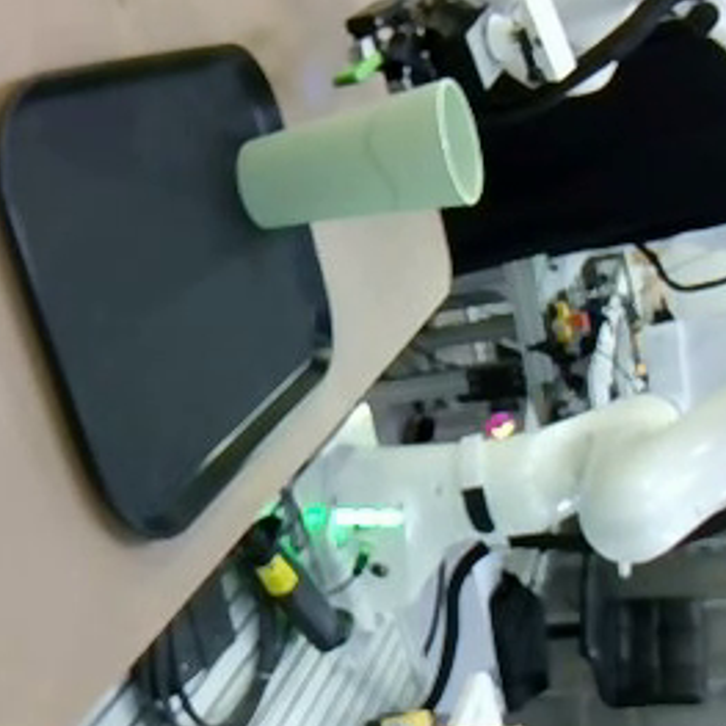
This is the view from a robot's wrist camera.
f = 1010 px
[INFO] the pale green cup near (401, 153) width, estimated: 7.2 cm
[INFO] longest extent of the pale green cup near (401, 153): 17.1 cm
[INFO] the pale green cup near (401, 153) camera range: 64.4 cm
